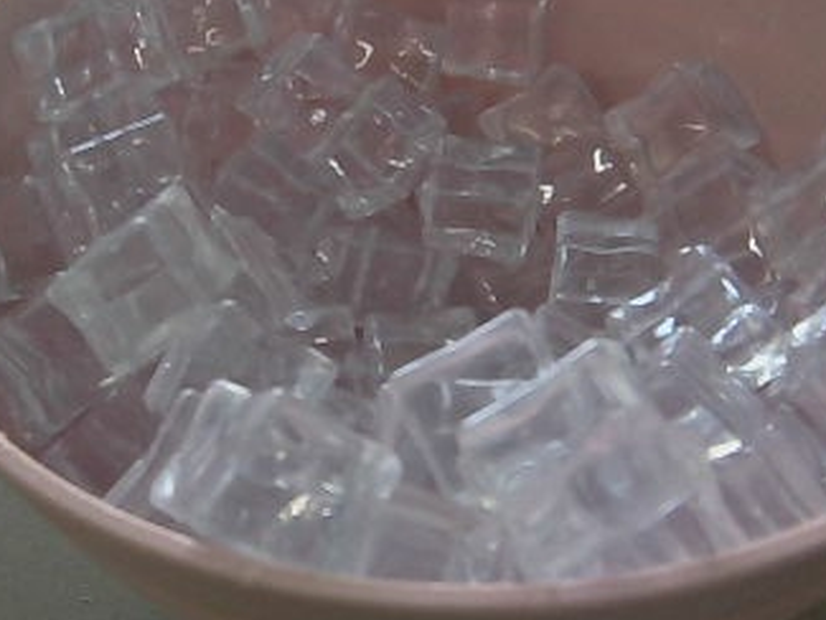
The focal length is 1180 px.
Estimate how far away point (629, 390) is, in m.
0.18
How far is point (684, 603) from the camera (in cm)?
14.0
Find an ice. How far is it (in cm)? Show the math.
Pixel: (481, 194)
Opposite edges: (420, 191), (538, 207)
Apparent size = √((538 - 420)² + (207 - 191)²) = 119 px
Physical size ≈ 2.6 cm
Distance from the camera = focal length · physical size / apparent size = 1180 · 2.6 / 119 = 25.8 cm
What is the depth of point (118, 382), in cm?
20.1
